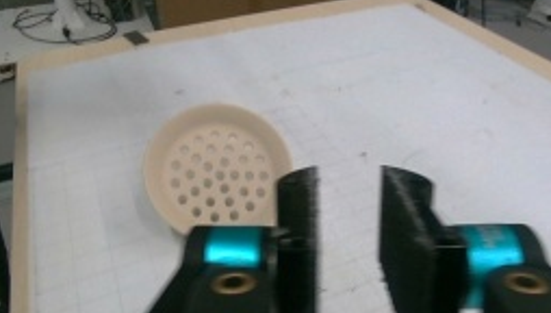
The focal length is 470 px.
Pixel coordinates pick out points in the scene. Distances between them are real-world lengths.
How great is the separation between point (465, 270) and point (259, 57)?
1.659 ft

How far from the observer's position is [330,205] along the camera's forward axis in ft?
1.121

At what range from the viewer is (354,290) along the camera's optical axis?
0.915 feet

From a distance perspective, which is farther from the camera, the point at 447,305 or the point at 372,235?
the point at 372,235

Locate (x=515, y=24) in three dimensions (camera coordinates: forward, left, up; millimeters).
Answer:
(2306, -1185, 647)

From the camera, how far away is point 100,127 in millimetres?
446

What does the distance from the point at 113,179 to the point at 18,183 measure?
0.076 m

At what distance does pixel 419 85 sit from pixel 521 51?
6.28 inches

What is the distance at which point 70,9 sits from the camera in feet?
6.951

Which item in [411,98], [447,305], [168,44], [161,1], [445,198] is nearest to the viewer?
[447,305]

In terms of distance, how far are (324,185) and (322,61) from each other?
0.720ft

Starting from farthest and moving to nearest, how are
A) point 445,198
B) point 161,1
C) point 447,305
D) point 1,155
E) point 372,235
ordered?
point 161,1 > point 1,155 > point 445,198 > point 372,235 > point 447,305

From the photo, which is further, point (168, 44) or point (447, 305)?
point (168, 44)

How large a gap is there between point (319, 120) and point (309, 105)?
31 millimetres

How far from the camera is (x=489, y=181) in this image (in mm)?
356

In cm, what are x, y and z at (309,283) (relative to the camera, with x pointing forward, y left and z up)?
(7.8, -0.6, -2.1)

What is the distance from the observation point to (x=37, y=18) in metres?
2.264

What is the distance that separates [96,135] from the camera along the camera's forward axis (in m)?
0.433

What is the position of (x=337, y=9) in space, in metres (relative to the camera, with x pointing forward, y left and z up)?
(0.685, -0.090, 0.208)

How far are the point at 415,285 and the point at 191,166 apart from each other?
0.871ft

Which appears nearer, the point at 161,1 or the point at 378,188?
the point at 378,188

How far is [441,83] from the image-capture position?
486 mm

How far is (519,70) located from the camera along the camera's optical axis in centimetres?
50.4
